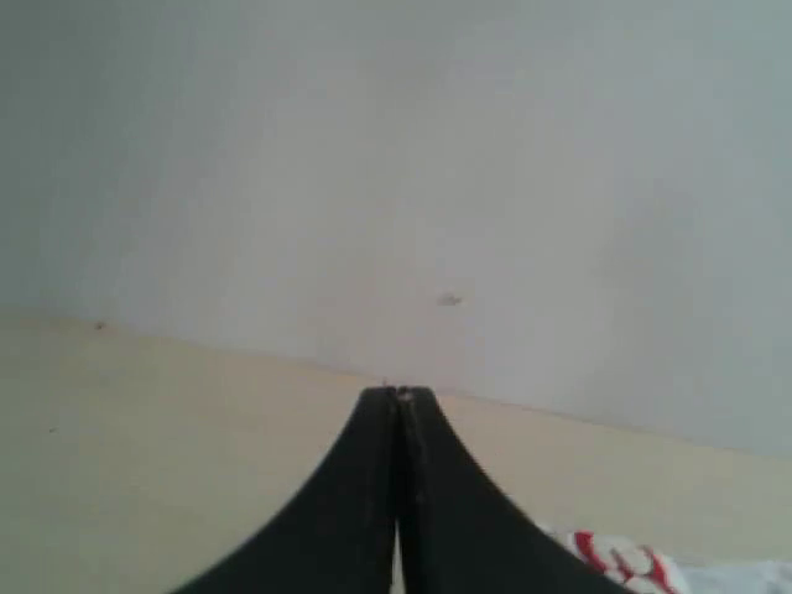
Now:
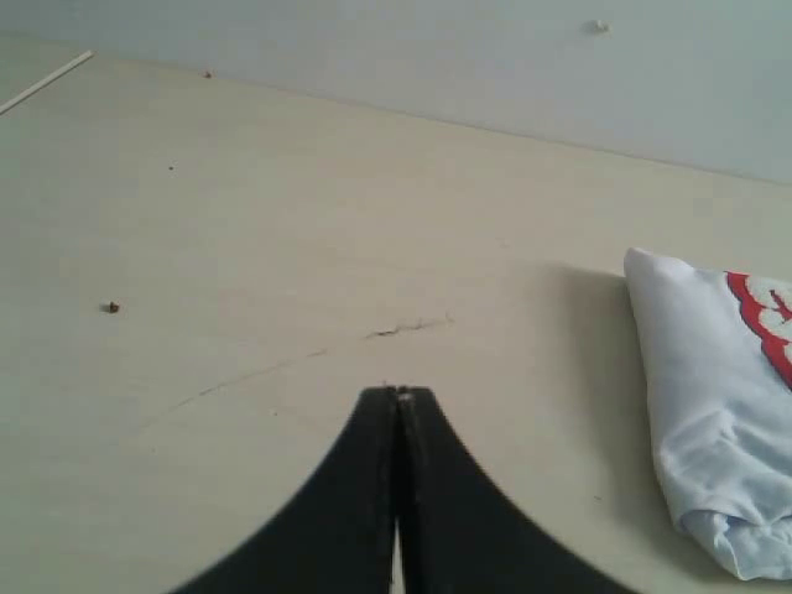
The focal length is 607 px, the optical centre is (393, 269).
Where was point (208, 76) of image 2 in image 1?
[101, 327]
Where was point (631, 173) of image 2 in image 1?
[495, 419]
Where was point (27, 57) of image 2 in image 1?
out of view
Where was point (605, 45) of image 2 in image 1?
[464, 310]
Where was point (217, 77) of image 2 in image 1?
[110, 326]
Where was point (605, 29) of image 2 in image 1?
[459, 301]
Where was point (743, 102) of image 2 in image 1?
[579, 357]
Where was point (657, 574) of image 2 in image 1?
out of view
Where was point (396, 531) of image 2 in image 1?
on the gripper
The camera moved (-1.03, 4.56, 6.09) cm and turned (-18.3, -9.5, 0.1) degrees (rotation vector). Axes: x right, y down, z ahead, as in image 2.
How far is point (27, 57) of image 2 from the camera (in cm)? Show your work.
In image 1: out of view, so can't triangulate
Depth by eye ≈ 62.1 cm
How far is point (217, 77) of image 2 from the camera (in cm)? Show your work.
In image 1: (110, 326)
Lens distortion: small
With the camera's turn undone = (110, 326) rotated by (18.3, 9.5, -0.1) degrees = (221, 132)
Shift in y = 132 - 77 = 55 px
Pixels from centre = 132 - 269 = -137 px
Depth = (focal length × move down - pixels from centre × move ahead) / shift = (607 × 4.56 - (-137) × 6.09) / 55 = (2767.92 - (-834.33)) / 55 = 3602.25 / 55 = 65.5 cm
